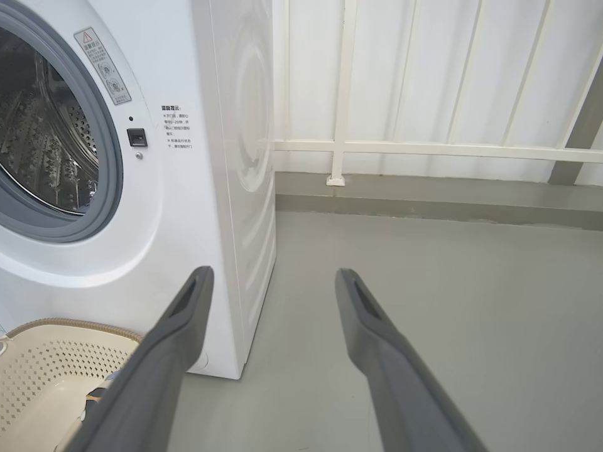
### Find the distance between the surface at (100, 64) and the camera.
roughly 11.9 in

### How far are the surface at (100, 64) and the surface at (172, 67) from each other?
roughly 3.6 in

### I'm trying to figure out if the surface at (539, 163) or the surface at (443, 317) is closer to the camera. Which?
the surface at (443, 317)

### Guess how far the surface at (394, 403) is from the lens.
roughly 2.6 in

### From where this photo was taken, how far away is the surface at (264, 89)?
roughly 21.2 in

